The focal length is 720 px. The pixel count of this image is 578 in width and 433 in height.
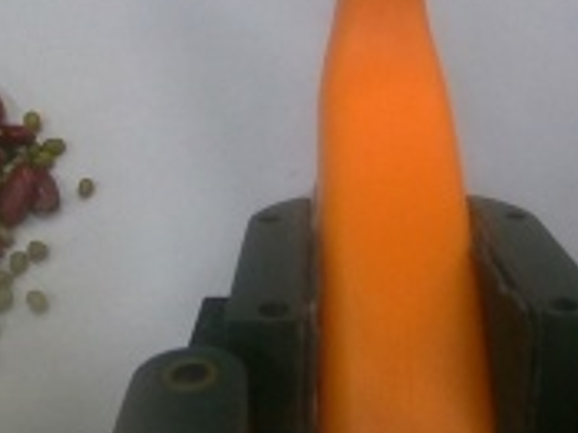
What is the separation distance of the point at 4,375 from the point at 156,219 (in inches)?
1.95

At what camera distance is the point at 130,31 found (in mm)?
214

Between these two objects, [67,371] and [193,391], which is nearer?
[193,391]

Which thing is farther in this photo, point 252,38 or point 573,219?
point 252,38

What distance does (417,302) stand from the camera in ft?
0.283

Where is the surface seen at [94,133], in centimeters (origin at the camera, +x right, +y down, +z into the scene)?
(-5.2, -2.2, 19.5)

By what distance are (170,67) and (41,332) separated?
0.083 meters

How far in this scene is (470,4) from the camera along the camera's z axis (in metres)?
0.222

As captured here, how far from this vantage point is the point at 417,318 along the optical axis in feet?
0.279

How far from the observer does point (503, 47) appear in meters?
0.213

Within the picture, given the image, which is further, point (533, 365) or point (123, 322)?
point (123, 322)

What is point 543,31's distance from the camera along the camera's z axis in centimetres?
21.7

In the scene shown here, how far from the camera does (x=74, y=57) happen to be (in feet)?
0.683

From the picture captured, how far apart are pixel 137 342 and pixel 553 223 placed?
10.7 centimetres

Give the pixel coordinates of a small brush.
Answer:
(384, 117)

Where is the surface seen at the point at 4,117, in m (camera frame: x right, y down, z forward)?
(-0.076, -0.027, 0.197)

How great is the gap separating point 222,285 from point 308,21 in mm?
91

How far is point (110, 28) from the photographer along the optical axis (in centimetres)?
21.5
